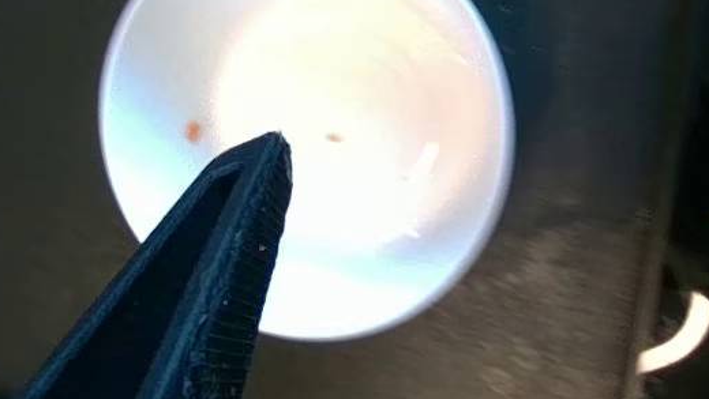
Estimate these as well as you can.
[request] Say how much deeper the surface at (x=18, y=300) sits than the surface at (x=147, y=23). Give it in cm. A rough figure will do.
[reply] It's 7 cm deeper.
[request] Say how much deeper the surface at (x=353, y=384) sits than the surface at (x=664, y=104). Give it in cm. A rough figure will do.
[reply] It's 5 cm deeper.
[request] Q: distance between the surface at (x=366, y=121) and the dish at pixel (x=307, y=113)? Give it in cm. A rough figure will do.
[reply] I get 2 cm.
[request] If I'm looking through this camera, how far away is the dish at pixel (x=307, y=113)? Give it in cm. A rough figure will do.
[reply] Around 30 cm.
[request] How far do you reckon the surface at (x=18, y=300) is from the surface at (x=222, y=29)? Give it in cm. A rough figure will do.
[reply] My estimate is 14 cm.
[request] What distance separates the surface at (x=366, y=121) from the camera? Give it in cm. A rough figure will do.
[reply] 30 cm, roughly.
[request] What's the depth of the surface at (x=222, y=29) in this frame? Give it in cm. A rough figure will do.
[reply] Somewhere near 30 cm.
